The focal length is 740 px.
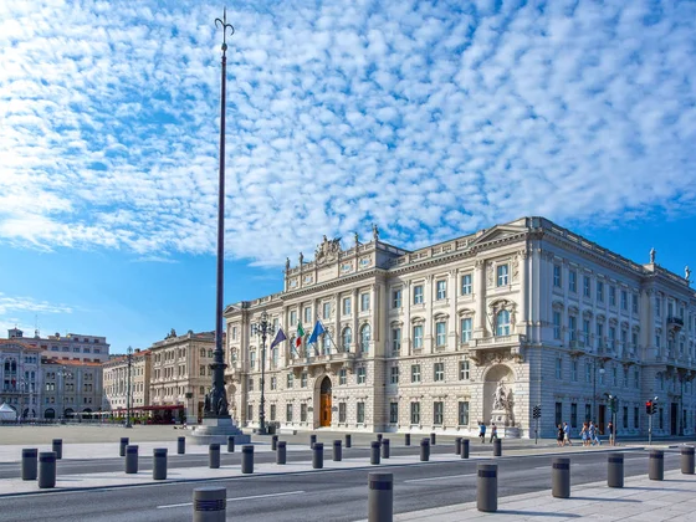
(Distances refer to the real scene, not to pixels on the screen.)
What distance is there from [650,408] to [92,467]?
37.1m

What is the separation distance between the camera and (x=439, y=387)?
2587 inches

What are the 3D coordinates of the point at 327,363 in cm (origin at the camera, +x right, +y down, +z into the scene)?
(-216, 1080, 7763)

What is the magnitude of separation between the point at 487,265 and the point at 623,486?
43902 mm

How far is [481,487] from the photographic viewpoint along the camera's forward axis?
14.1 metres

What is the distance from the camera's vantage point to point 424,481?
2112cm

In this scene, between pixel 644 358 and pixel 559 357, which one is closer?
pixel 559 357

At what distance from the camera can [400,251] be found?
76.9 metres

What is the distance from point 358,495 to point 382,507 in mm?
6321

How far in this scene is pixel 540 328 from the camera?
56.9m

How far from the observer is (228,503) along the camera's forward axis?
1565cm

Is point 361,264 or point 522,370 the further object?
point 361,264

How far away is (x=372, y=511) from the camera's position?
11522 millimetres

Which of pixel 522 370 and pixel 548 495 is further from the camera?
pixel 522 370

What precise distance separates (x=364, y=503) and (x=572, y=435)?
46.9 meters

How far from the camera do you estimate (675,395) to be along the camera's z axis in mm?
72328

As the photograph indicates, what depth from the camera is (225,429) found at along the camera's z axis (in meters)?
40.6

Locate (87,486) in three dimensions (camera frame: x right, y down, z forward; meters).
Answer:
(-6.71, 5.82, 19.04)

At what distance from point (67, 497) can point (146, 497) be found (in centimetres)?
178

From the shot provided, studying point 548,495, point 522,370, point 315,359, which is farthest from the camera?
point 315,359

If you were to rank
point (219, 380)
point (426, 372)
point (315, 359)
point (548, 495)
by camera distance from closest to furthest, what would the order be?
point (548, 495) → point (219, 380) → point (426, 372) → point (315, 359)

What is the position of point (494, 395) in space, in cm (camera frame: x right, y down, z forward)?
(1191, 1100, 6012)

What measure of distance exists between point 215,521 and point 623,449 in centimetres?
4069
